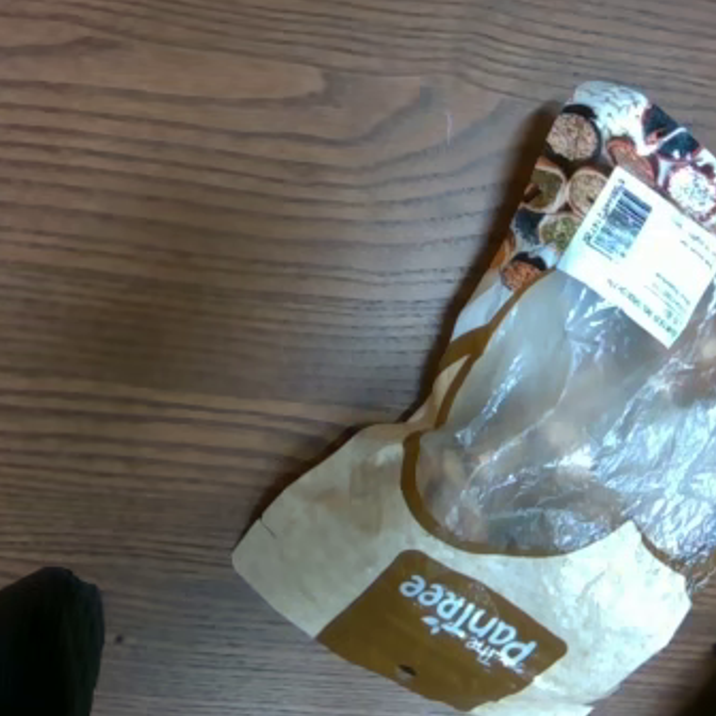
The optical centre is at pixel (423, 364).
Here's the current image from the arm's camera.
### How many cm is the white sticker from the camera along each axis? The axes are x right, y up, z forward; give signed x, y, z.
(6.9, 3.4, 21.6)

